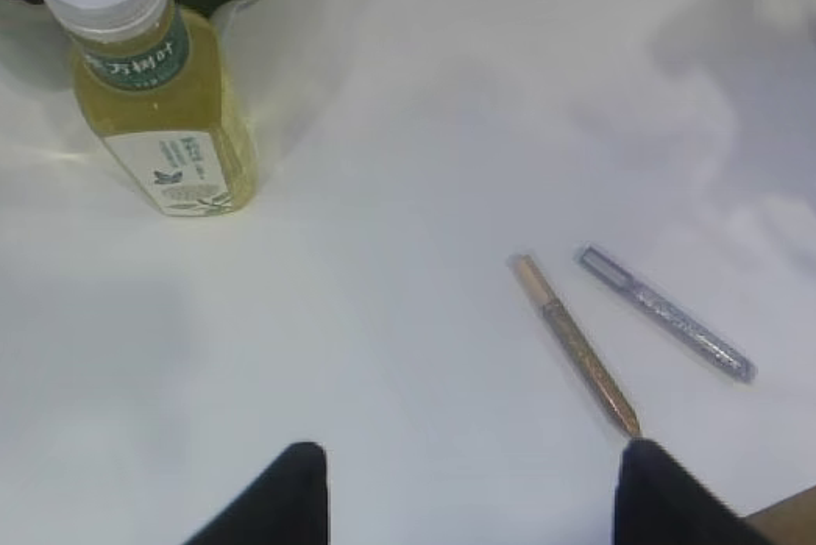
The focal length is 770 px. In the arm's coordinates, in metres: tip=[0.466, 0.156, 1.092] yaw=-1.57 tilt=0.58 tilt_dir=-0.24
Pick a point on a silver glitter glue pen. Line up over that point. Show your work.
Silver glitter glue pen: pixel (674, 320)
Where the gripper would land: (376, 454)
Gap right in the picture ≈ 0.179 m
Gap up in the picture ≈ 0.081 m
Picture right, in the arm's axes = (cos(yaw), sin(yaw)) = (cos(-1.57), sin(-1.57)) = (0.001, -1.000)
Picture up, in the arm's axes = (-sin(yaw), cos(yaw)) = (1.000, 0.001)
Move = gap right · picture right + gap up · picture up = 0.179 · (0.001, -1.000) + 0.081 · (1.000, 0.001) = (0.081, -0.179) m
Goal = tip + move = (0.466, 0.156) + (0.081, -0.179) = (0.547, -0.023) m
Length of the move = √(0.081² + (-0.179)²) = 0.196 m
Lined up before moving (within 0.02 m)? 0.196 ≥ 0.02, so no
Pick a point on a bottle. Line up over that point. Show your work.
Bottle: pixel (152, 83)
Where the gripper would land: (376, 454)
Gap right in the picture ≈ -0.099 m
Gap up in the picture ≈ 0.145 m
Picture right, in the arm's axes = (cos(yaw), sin(yaw)) = (cos(-1.57), sin(-1.57)) = (0.001, -1.000)
Picture up, in the arm's axes = (-sin(yaw), cos(yaw)) = (1.000, 0.001)
Move = gap right · picture right + gap up · picture up = -0.099 · (0.001, -1.000) + 0.145 · (1.000, 0.001) = (0.145, 0.099) m
Goal = tip + move = (0.466, 0.156) + (0.145, 0.099) = (0.611, 0.255) m
Length of the move = √(0.145² + 0.099²) = 0.176 m
Lined up before moving (within 0.02 m)? 0.176 ≥ 0.02, so no
